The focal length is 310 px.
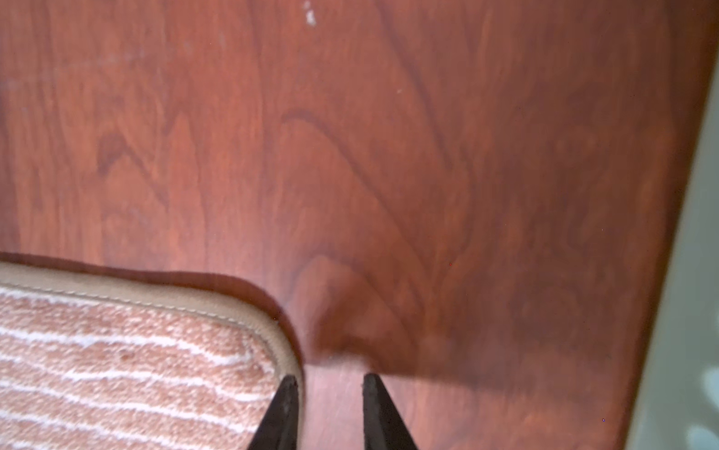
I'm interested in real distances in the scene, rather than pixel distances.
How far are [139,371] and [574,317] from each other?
0.146 m

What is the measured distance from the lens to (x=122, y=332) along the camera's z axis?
10.6cm

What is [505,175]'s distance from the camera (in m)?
0.089

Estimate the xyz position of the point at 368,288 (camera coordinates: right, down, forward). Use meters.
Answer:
(0.002, 0.019, 0.098)

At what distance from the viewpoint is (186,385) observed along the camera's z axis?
10.7 cm

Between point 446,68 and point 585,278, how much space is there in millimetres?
68

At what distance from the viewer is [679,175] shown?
0.279ft

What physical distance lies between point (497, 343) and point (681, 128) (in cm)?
7.1

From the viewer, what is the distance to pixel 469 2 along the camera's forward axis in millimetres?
81

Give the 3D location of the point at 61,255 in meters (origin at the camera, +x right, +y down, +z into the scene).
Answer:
(-0.107, 0.010, 0.103)

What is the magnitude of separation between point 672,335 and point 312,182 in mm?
105

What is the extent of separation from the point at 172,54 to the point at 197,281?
67 mm

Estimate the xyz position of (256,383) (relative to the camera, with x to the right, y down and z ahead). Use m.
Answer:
(-0.036, 0.051, 0.105)

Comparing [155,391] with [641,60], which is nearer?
[641,60]

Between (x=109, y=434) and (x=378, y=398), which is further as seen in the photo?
(x=109, y=434)

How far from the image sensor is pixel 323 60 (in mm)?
86

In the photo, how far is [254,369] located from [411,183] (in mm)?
78

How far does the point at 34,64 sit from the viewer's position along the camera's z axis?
0.091m

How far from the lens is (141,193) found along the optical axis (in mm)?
97

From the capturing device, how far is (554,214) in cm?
9.0

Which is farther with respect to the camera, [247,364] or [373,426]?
[247,364]
